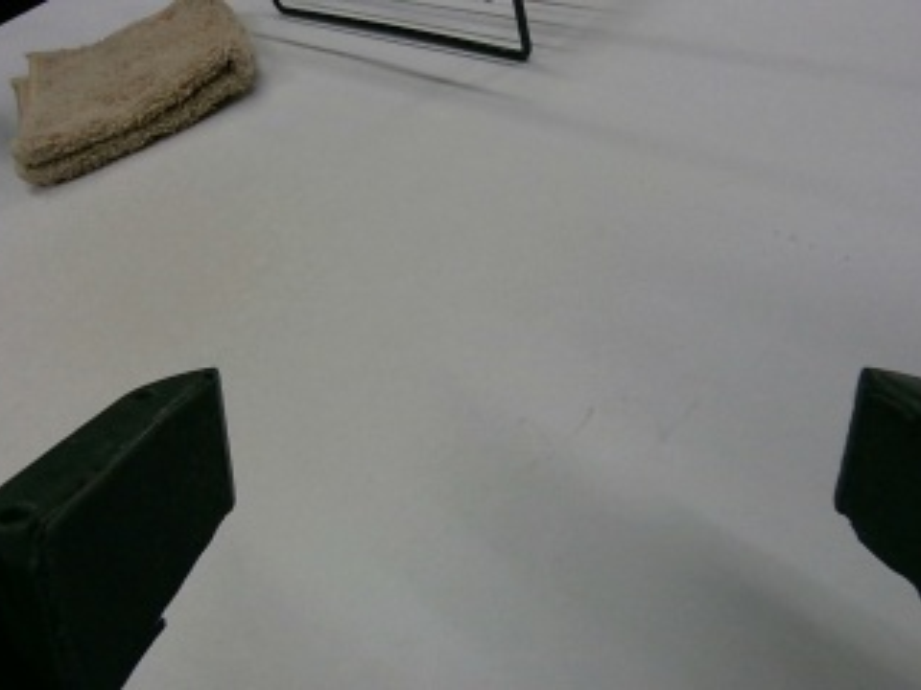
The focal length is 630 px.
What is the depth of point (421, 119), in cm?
26.5
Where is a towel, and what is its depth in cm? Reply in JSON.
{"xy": [113, 93], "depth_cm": 32.0}
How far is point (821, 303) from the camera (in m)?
0.162
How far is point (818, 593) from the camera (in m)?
0.121
